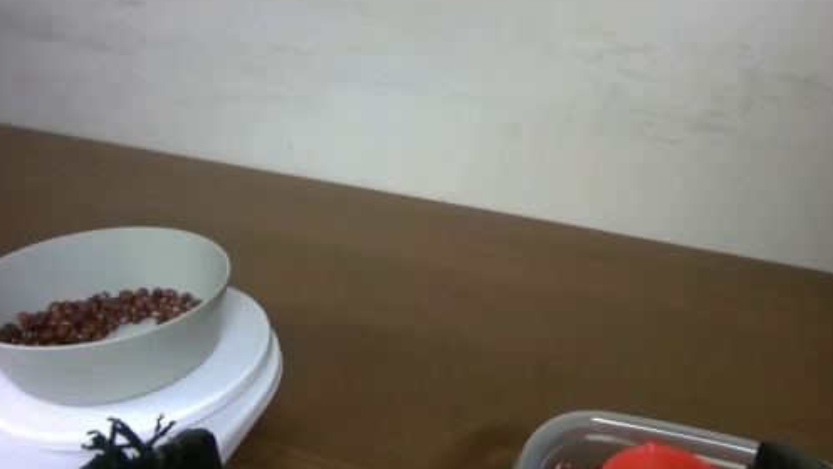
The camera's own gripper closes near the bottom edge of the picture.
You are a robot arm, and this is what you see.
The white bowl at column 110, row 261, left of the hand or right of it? Should be left.
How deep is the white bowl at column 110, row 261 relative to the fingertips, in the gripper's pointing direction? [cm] 22.9 cm ahead.
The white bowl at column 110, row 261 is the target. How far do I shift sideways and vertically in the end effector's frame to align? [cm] Go 23.5 cm left and 6.6 cm down.
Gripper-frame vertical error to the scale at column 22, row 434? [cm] It's 11.0 cm down.
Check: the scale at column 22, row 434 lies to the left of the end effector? yes
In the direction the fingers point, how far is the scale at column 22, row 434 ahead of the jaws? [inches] 5.0 in along the approach axis.
